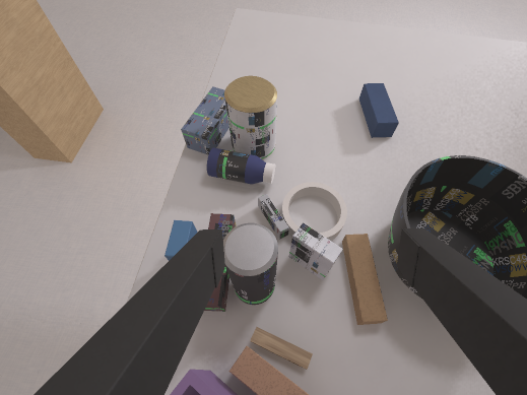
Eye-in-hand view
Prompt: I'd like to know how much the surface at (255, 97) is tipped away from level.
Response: roughly 0 deg

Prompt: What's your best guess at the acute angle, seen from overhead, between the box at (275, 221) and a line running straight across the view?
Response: roughly 61 deg

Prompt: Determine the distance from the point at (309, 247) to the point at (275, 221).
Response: roughly 0.081 meters

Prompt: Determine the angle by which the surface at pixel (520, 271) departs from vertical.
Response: roughly 13 deg

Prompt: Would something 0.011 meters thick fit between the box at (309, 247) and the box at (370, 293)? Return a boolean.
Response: true

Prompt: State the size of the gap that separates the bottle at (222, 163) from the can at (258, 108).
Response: roughly 0.008 meters

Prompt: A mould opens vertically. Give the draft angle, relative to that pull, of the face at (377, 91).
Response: roughly 90 deg

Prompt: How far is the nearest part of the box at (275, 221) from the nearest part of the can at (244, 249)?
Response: roughly 0.046 meters

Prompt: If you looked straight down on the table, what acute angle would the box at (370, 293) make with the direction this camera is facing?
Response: roughly 2 deg

